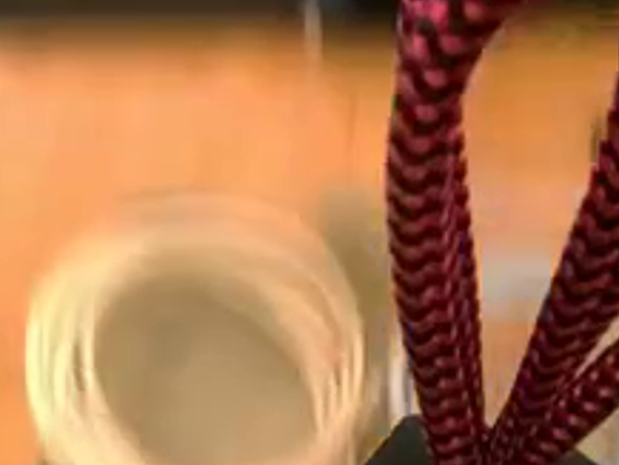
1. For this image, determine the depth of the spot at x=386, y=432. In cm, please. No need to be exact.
40 cm
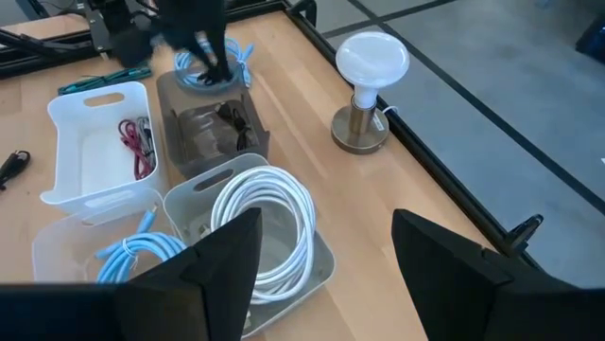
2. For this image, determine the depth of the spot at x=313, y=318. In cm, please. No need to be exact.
38 cm
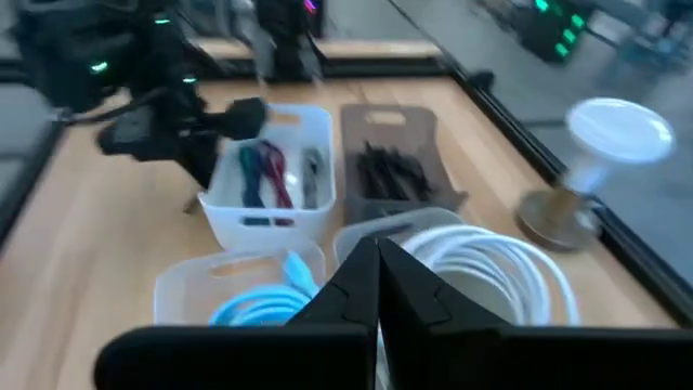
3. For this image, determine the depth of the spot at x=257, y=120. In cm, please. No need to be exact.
37 cm
